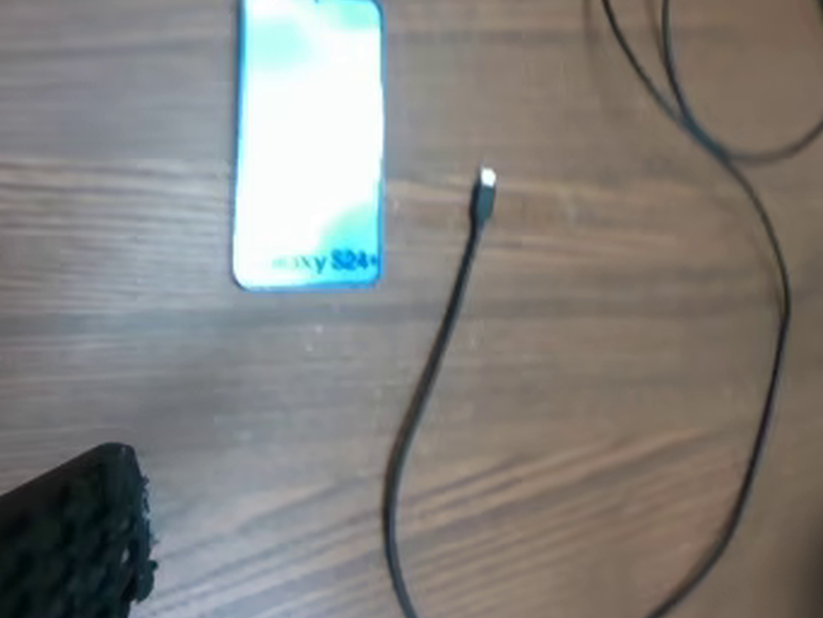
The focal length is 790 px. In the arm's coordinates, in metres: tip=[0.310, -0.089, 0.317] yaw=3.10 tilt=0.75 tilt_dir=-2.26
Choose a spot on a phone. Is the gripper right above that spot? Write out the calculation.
Phone: pixel (311, 27)
Where the gripper would land: (188, 342)
Offset right in the picture ~ 0.049 m
Offset up in the picture ~ 0.163 m
Picture right, in the arm's axes = (cos(yaw), sin(yaw)) = (cos(3.10), sin(3.10)) = (-0.999, 0.042)
Picture up, in the arm's axes = (-sin(yaw), cos(yaw)) = (-0.042, -0.999)
Move = offset right * picture right + offset up * picture up = 0.049 * (-0.999, 0.042) + 0.163 * (-0.042, -0.999) = (-0.056, -0.161) m
New position = tip + move = (0.310, -0.089) + (-0.056, -0.161) = (0.254, -0.250) m
Distance to move = sqrt((-0.056)**2 + (-0.161)**2) = 0.170 m
Lined up (within 0.02 m)? 0.170 >= 0.02, so no
